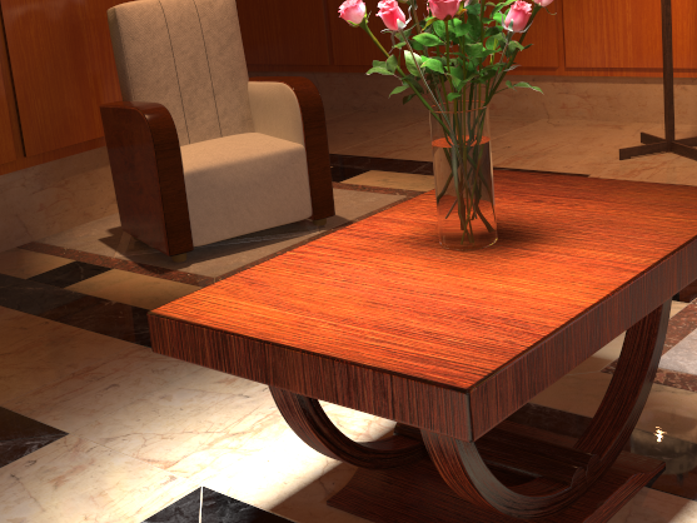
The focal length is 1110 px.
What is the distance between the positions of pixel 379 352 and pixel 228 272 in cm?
228

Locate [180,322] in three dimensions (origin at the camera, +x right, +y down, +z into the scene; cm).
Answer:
(-31, 11, 203)

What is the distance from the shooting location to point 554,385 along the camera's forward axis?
9.49 ft

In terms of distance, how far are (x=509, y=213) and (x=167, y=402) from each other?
1095 mm

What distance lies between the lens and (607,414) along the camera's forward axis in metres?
2.44

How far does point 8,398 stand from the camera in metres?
3.11

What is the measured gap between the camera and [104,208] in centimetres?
496

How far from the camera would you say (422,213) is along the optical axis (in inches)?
101

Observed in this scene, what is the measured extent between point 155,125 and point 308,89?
67cm

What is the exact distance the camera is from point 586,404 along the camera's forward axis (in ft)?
9.11

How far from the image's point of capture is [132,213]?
4380 millimetres

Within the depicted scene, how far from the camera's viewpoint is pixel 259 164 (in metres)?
4.25

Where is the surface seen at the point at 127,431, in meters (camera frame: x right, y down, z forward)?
(-0.57, 0.43, 2.85)

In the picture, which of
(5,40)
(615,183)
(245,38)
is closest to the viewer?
(615,183)

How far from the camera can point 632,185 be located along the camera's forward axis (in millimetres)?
2626

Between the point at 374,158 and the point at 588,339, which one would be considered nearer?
the point at 588,339

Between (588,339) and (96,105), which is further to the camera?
(96,105)

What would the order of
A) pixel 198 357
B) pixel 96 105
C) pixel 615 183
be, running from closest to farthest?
pixel 198 357 → pixel 615 183 → pixel 96 105

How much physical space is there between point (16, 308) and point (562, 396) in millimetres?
1986

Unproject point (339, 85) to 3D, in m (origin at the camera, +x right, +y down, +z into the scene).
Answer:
(-0.06, -1.11, 6.98)

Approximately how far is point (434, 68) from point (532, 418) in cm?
101

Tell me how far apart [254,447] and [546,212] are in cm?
89

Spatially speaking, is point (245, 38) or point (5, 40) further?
point (245, 38)
